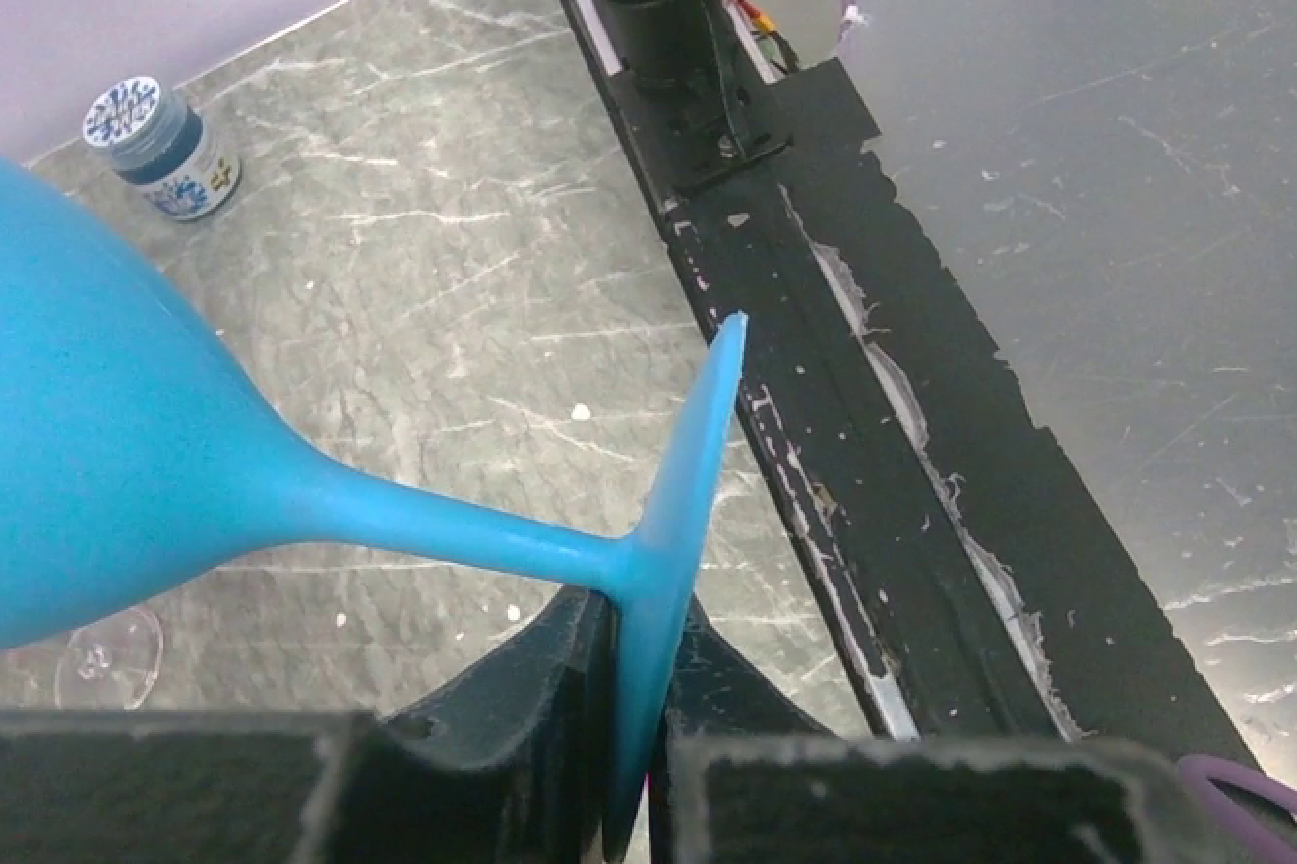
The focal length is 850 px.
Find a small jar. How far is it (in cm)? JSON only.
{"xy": [150, 136], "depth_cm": 52.3}
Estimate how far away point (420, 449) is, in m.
0.452
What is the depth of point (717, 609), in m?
0.377
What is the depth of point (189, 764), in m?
0.033
